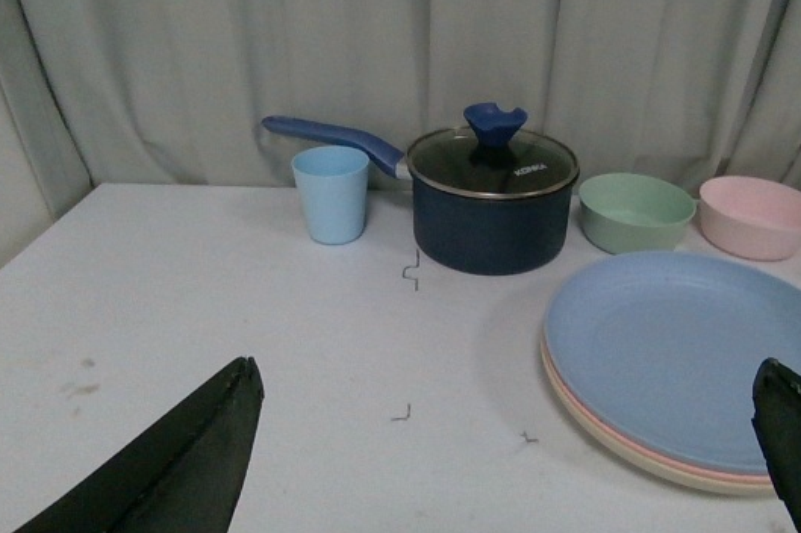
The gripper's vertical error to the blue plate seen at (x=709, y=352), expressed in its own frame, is 0.25m down.
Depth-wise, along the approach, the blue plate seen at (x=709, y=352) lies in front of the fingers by 0.29m.
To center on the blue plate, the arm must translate right.
